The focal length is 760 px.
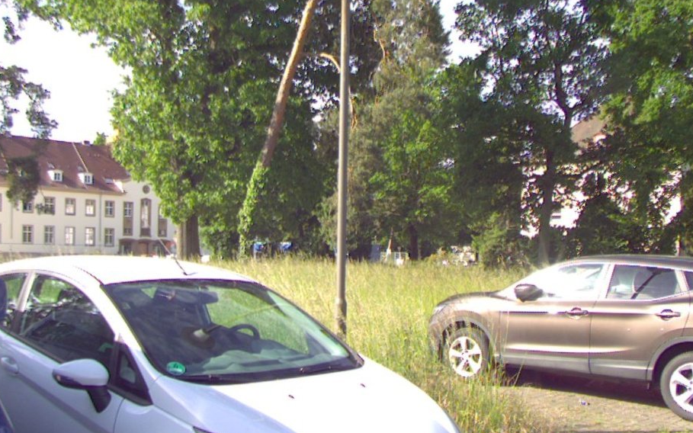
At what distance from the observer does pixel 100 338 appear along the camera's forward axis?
4596mm

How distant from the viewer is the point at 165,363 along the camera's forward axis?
4.72m

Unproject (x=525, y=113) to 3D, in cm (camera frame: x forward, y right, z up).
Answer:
(3566, 801, 444)

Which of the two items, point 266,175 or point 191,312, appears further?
point 266,175

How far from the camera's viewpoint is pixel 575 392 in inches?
342

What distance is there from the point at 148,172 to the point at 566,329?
2876cm

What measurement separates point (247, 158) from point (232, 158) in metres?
2.63

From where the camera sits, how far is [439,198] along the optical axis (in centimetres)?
6427

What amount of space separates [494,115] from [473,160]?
14.7ft

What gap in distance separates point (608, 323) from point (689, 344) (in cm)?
78

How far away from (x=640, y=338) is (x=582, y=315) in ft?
2.04

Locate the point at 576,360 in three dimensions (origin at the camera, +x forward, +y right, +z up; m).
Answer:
(8.56, 2.52, -1.55)

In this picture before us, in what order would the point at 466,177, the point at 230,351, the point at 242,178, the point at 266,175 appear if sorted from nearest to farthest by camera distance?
the point at 230,351 < the point at 266,175 < the point at 242,178 < the point at 466,177

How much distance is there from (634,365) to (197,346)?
506 centimetres

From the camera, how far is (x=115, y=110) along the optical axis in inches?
1385

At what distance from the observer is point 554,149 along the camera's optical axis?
40895 millimetres

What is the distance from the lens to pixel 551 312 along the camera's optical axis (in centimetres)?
874

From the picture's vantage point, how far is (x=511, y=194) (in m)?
48.0

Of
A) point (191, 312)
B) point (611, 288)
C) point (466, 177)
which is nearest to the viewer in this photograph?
point (191, 312)

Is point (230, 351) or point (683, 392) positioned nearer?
point (230, 351)

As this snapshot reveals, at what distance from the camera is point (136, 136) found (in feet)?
109

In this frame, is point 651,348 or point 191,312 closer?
point 191,312

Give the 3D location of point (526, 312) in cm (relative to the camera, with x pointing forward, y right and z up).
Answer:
(897, 206, -108)
